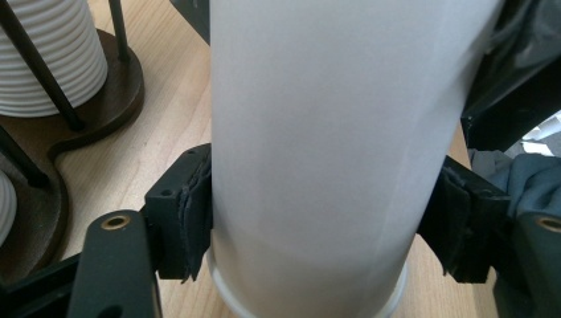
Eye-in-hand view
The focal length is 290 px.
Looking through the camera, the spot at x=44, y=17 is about 0.132 m away.
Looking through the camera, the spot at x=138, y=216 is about 0.067 m away.
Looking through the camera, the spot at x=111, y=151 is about 0.181 m away.
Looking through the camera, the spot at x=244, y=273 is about 0.081 m away.
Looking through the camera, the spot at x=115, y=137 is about 0.186 m away.
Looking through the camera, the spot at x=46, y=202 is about 0.147 m away.
